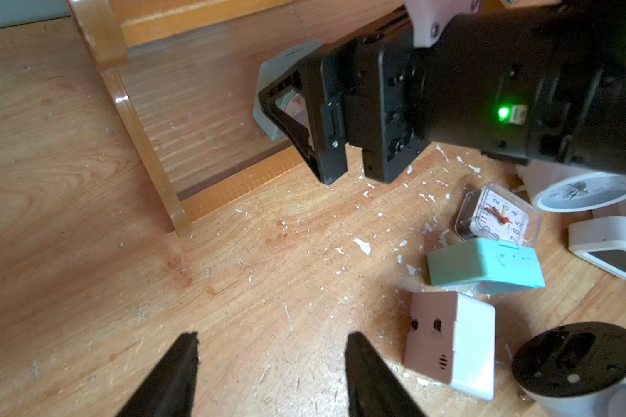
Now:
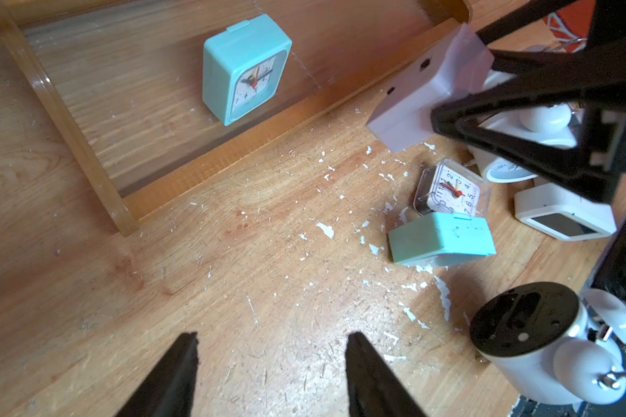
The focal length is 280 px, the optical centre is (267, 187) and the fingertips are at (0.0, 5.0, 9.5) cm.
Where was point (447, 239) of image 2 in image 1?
[491, 267]
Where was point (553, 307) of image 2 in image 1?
[610, 350]
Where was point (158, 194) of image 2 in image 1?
[210, 200]
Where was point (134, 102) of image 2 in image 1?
[191, 115]
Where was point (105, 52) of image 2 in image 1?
[169, 69]
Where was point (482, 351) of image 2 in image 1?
[525, 388]
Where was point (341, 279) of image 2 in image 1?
[376, 296]
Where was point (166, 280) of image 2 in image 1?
[211, 280]
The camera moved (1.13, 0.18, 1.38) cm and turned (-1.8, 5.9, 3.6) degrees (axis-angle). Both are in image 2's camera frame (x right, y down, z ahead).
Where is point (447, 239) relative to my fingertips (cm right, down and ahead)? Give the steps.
In image 1: (491, 267)
Lens distortion: small
With the camera's turn undone = (491, 267) rotated by (1.8, -5.9, -3.6) degrees = (450, 240)
Shift in x = 450 - 447 = 3 px, too small to triangulate
Estimated depth: about 22.1 cm
Right of the camera: about 14.2 cm
Down from the camera: about 3.9 cm
Offset = (right, down, depth) - fingertips = (14.2, 3.9, 22.1) - (0.0, 5.0, 9.5) = (14.2, -1.1, 12.6) cm
If I closed now, would that point be between the fingertips? no
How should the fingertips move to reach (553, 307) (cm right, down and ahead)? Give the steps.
In image 1: (610, 350)
Lens distortion: small
With the camera's turn undone = (610, 350) rotated by (1.8, -5.9, -3.6) degrees = (549, 303)
Shift in x = 549 - 553 = -4 px, too small to triangulate
Estimated depth: about 22.3 cm
Right of the camera: about 22.8 cm
Down from the camera: about 9.0 cm
Offset = (right, down, depth) - fingertips = (22.8, 9.0, 22.3) - (0.0, 5.0, 9.5) = (22.8, 4.0, 12.8) cm
If I closed now, would that point be between the fingertips? no
